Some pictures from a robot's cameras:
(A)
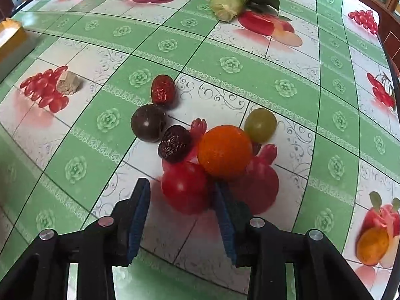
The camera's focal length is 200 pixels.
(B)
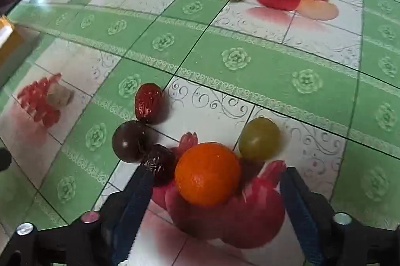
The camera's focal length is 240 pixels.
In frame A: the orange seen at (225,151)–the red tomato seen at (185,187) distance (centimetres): 3.1
